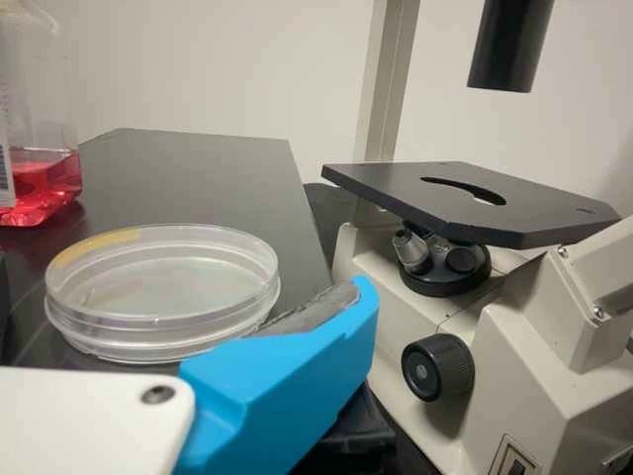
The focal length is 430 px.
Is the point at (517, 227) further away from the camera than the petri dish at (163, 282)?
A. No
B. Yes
B
